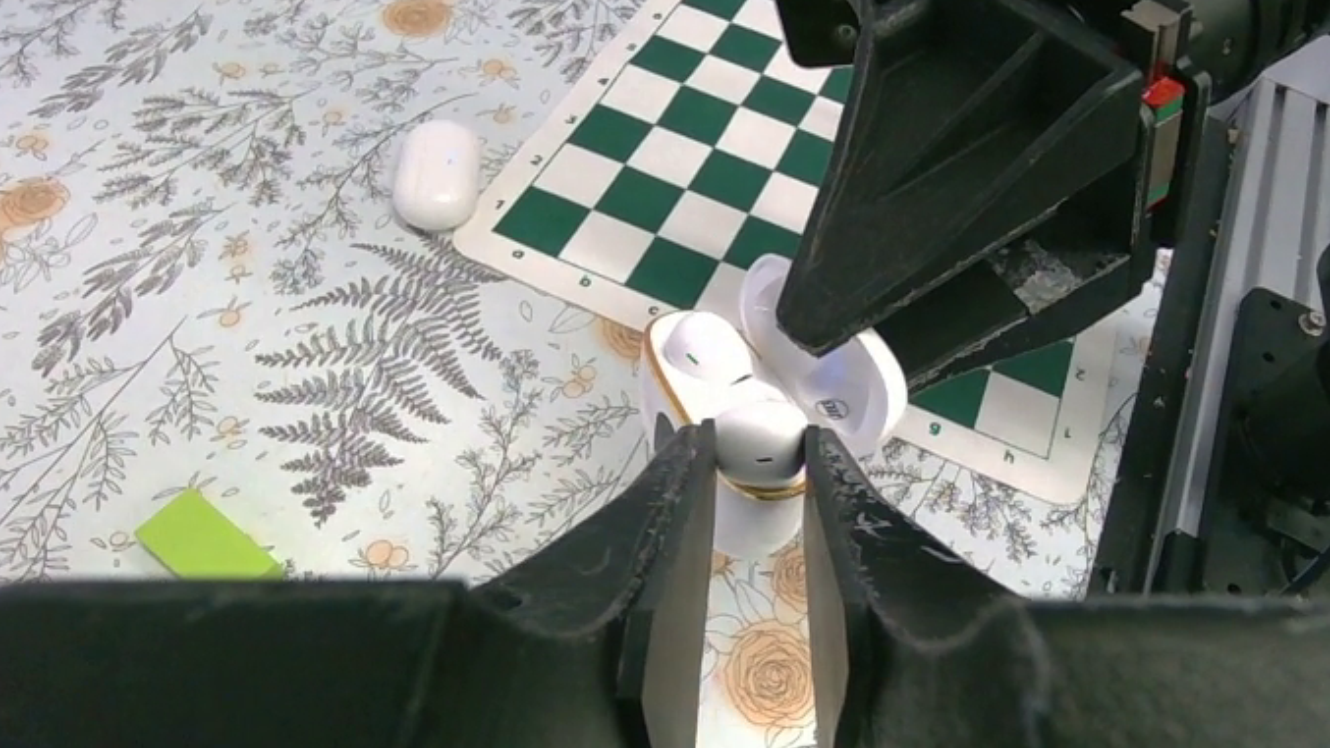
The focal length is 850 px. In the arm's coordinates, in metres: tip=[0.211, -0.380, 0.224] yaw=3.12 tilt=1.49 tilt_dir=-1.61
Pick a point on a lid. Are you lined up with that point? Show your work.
Lid: pixel (847, 385)
Spot straight below the gripper: (755, 446)
Error right in the image ≈ 0.018 m
Error up in the image ≈ 0.015 m
Image right, in the arm's axes = (cos(yaw), sin(yaw)) = (cos(3.12), sin(3.12)) = (-1.000, 0.022)
Image up, in the arm's axes = (-sin(yaw), cos(yaw)) = (-0.022, -1.000)
Move = error right × image right + error up × image up = 0.018 × (-1.000, 0.022) + 0.015 × (-0.022, -1.000) = (-0.018, -0.015) m
New position = tip + move = (0.211, -0.380) + (-0.018, -0.015) = (0.193, -0.395) m
Length of the move = √((-0.018)² + (-0.015)²) = 0.023 m
Lined up (within 0.02 m)? 0.023 ≥ 0.02, so no
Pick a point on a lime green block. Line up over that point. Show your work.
Lime green block: pixel (199, 546)
Spot straight below the gripper: (755, 446)
Error right in the image ≈ -0.186 m
Error up in the image ≈ 0.049 m, ignoring height (the point only appears below the landing spot because of the viewpoint)
Image right, in the arm's axes = (cos(yaw), sin(yaw)) = (cos(3.12), sin(3.12)) = (-1.000, 0.022)
Image up, in the arm's axes = (-sin(yaw), cos(yaw)) = (-0.022, -1.000)
Move = error right × image right + error up × image up = -0.186 × (-1.000, 0.022) + 0.049 × (-0.022, -1.000) = (0.185, -0.053) m
New position = tip + move = (0.211, -0.380) + (0.185, -0.053) = (0.396, -0.433) m
Length of the move = √(0.185² + (-0.053)²) = 0.192 m
Lined up to begin with (within 0.02 m)? 0.192 ≥ 0.02, so no
